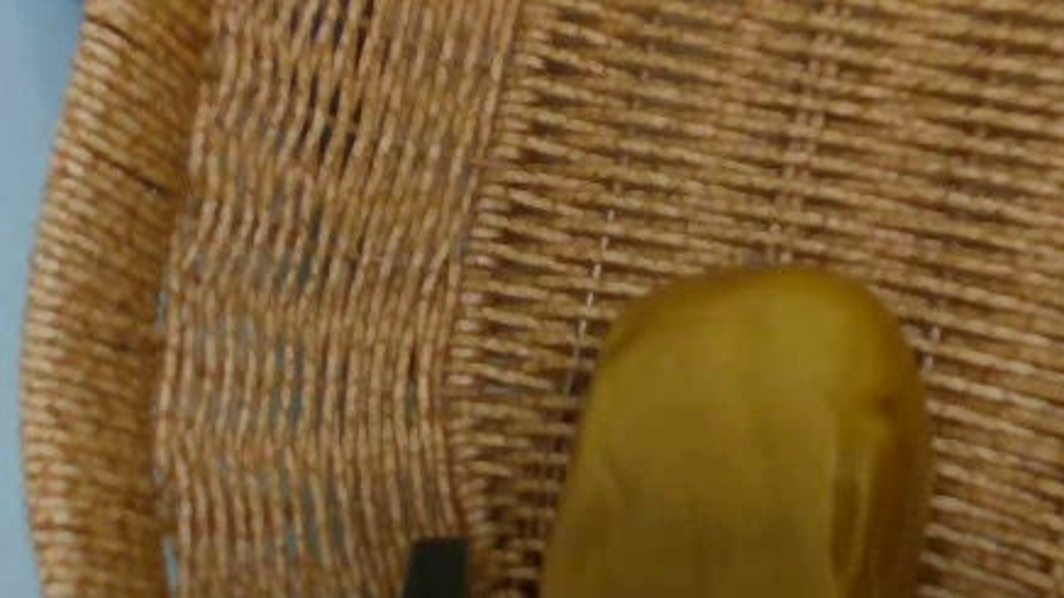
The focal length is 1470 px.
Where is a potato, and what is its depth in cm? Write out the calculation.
Position in the image: (743, 533)
Edges: (556, 524), (916, 554)
Span in pixels = √((916 − 556)² + (554 − 524)²) = 361 px
Actual span ≈ 5.5 cm
Depth = focal length × actual span / span in pixels = 1470 × 5.5 / 361 = 22.4 cm
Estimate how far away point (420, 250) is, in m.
0.282
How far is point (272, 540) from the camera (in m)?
0.258
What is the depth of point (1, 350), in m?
0.376
